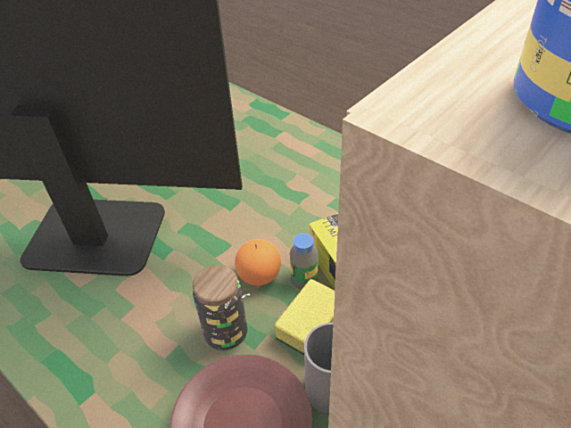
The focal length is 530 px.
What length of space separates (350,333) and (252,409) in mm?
331

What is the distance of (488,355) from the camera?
0.329 m

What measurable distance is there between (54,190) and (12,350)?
0.249 metres

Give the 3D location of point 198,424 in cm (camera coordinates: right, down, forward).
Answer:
(-11.4, 27.6, 69.3)

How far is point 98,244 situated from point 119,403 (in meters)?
0.296

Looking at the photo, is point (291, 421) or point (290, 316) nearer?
point (291, 421)

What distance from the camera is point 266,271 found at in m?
0.814

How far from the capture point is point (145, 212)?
97.0 cm

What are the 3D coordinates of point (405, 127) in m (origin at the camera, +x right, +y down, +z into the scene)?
(0.066, -0.048, 0.291)

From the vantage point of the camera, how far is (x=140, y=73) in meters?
0.689

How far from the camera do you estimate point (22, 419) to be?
167.7cm

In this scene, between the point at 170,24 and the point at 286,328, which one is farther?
the point at 286,328

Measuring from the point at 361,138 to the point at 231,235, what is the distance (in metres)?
0.658

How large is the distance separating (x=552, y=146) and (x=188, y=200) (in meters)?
0.796

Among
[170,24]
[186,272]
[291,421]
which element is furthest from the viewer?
[186,272]

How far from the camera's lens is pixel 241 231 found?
3.088 feet

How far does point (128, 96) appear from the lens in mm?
717

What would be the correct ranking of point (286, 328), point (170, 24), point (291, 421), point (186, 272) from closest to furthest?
point (170, 24) < point (291, 421) < point (286, 328) < point (186, 272)

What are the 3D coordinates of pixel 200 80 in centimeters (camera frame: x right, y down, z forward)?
(-11.1, -17.3, 68.7)

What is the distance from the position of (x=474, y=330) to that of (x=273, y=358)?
1.570ft

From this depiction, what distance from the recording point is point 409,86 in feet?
1.049

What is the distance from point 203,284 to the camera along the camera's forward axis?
0.704 metres
